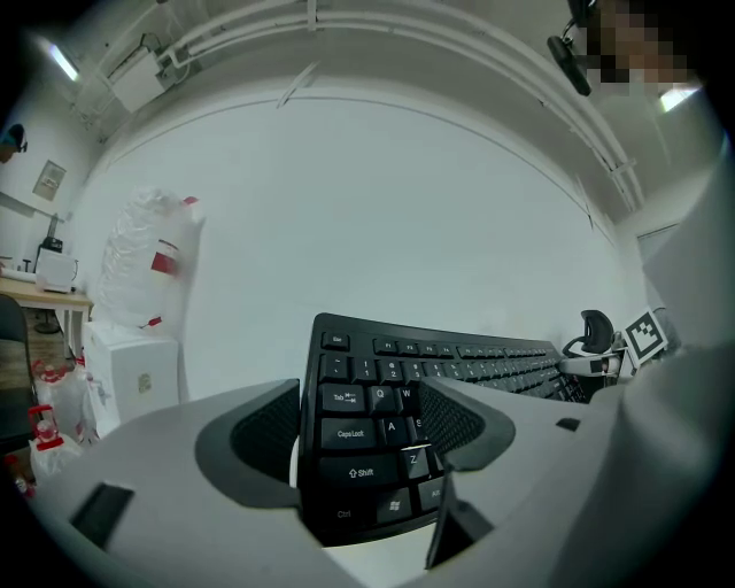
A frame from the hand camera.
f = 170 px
In the real scene, the spot at pixel column 222, row 200 and the spot at pixel column 403, row 288 are separated by 80 cm, point to point.
The spot at pixel column 403, row 139 appears at a camera distance of 64 cm.
Measured point to point, the spot at pixel column 494, row 188 and the spot at pixel column 409, row 319 are 77 cm apart.
The z-distance from the camera to the spot at pixel column 461, row 261 is 58 cm.
The estimated distance from the spot at pixel column 474, row 160 to the spot at pixel column 403, row 139 is 38 cm.
Ranking the spot at pixel column 222, row 200 and the spot at pixel column 474, row 160 by depth, the farther comes out as the spot at pixel column 474, row 160.
Along the optical axis, the spot at pixel column 494, row 188 lies beyond the spot at pixel column 409, row 319 by 11 cm.
The distance between the camera and the spot at pixel column 403, row 288 comes out to 55 cm.
